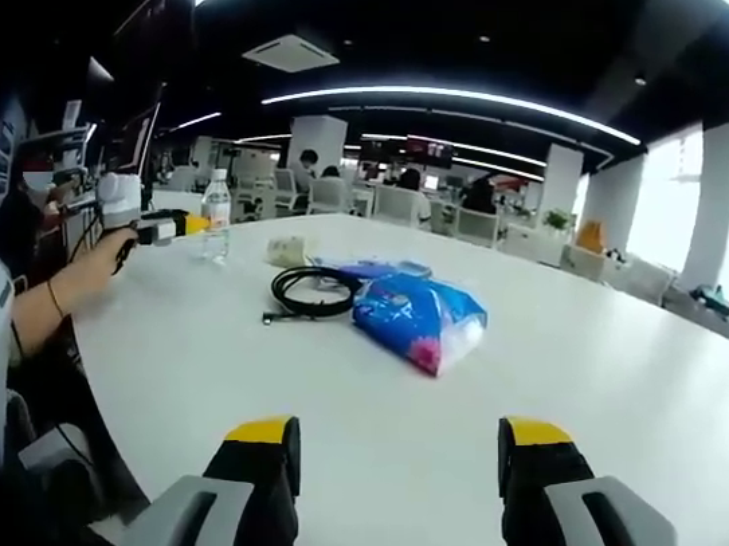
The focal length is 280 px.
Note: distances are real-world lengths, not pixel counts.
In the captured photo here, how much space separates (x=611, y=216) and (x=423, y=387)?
5.11m

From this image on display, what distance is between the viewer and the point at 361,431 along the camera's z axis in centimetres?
19.8

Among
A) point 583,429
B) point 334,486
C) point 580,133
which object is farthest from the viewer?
point 580,133

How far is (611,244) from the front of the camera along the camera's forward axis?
10.485 ft

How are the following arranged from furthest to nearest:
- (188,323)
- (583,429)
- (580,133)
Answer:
(580,133) > (188,323) > (583,429)

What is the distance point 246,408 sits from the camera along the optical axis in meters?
0.20

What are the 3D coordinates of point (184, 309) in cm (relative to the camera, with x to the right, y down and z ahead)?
(-25.0, 4.4, 33.4)

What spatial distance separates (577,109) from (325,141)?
468.4 cm

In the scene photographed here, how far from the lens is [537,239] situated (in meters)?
3.11

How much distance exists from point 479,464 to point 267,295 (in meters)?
0.35

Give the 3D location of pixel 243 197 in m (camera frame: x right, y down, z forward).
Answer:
(-2.258, -1.417, 4.838)

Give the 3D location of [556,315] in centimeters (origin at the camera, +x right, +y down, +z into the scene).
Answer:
(37.9, 8.0, 46.7)

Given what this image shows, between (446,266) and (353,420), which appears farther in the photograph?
(446,266)

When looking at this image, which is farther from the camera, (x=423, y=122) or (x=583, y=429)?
(x=423, y=122)

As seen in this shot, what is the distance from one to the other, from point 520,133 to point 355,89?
3.23 metres

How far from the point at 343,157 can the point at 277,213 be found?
86.07 inches

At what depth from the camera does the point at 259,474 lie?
0.06m

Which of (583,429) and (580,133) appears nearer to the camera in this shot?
(583,429)

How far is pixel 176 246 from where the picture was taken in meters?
0.61

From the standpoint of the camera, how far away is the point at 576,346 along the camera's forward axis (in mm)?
355

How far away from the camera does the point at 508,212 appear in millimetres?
4207

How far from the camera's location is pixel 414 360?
0.29m

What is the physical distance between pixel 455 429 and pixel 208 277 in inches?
17.54
